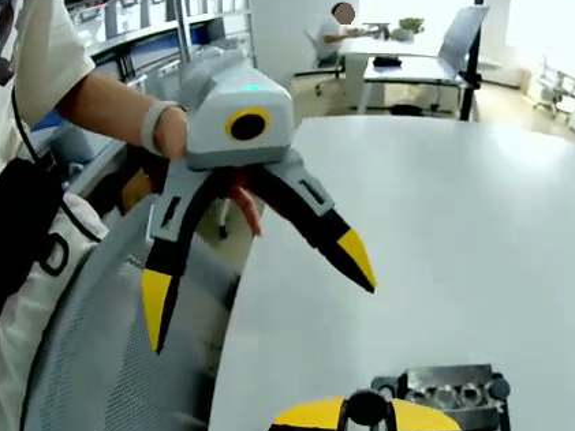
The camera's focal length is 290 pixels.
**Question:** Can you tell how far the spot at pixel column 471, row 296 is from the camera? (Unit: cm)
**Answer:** 27.8 cm

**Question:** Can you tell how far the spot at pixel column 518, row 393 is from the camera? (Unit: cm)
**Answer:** 17.8 cm

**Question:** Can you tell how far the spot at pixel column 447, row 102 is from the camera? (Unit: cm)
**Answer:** 212.2 cm

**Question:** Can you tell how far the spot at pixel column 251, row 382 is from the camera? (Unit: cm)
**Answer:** 26.1 cm

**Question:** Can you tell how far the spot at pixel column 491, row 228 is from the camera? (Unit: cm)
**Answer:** 35.2 cm

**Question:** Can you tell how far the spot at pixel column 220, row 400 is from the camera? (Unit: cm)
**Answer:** 25.0 cm

